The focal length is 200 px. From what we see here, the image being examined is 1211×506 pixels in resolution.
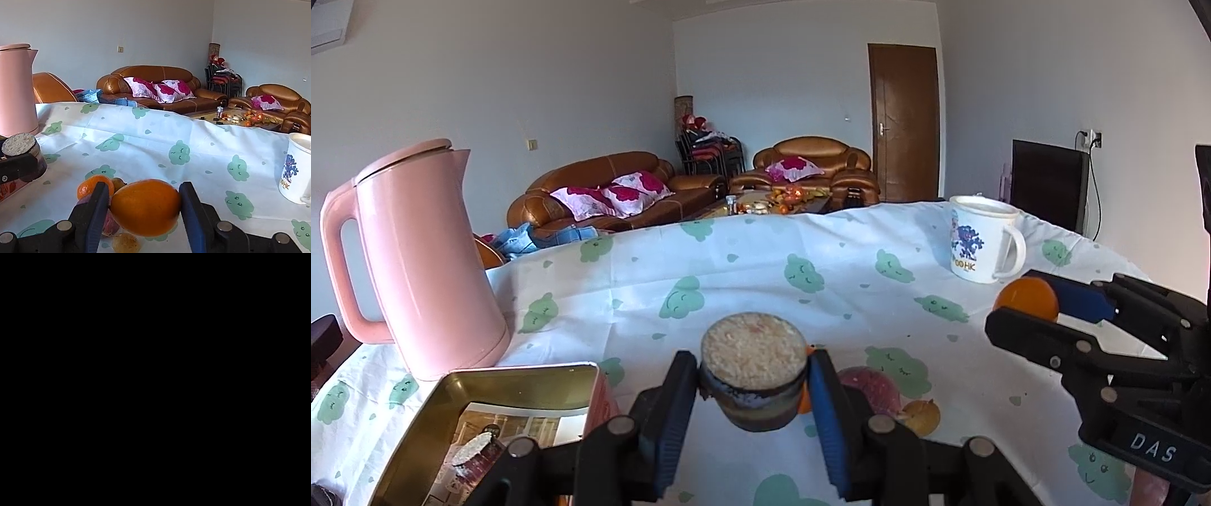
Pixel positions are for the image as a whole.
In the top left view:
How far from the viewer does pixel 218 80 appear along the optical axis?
389.5 cm

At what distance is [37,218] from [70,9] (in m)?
2.792

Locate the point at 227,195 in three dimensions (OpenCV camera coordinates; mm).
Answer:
(111, 103, 279)

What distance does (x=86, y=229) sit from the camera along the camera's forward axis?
70 mm

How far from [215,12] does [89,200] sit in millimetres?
5176

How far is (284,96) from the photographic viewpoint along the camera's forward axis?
122.09 inches

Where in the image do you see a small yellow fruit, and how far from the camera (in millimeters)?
(126,245), 166 millimeters

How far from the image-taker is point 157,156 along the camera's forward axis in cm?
38.6

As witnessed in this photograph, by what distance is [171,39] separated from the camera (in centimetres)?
357.7

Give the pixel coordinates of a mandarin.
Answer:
(89, 188)

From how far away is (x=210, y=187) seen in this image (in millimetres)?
298

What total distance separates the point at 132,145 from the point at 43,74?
4.521 feet

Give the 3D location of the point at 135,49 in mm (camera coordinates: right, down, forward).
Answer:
(-306, -1244, 3103)

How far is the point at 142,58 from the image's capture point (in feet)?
10.614

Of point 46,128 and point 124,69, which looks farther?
point 124,69

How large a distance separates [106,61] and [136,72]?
0.485m

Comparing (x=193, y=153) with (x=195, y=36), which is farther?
(x=195, y=36)

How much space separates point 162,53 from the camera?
3494mm

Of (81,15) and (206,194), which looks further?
(81,15)

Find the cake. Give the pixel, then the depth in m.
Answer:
(20, 144), 0.155 m

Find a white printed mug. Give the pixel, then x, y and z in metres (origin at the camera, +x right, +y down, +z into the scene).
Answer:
[304, 172], at (0.230, 0.065, 0.240)

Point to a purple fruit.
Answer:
[109,224]
